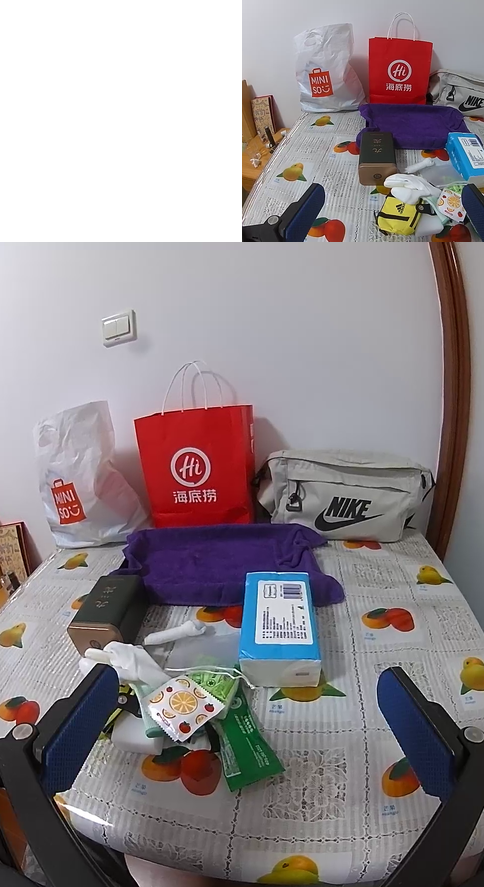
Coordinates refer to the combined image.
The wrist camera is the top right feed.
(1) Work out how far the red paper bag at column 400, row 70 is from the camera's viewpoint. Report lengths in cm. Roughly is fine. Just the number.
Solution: 57
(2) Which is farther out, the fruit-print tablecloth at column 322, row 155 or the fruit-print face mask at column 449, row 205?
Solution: fruit-print tablecloth
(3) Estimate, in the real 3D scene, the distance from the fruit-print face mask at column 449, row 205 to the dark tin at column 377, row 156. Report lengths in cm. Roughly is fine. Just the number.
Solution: 18
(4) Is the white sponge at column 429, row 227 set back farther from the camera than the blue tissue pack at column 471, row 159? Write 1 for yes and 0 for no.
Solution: 0
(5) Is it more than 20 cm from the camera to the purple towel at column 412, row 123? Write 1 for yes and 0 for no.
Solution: 1
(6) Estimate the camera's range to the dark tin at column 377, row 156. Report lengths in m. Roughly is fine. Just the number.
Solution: 0.34
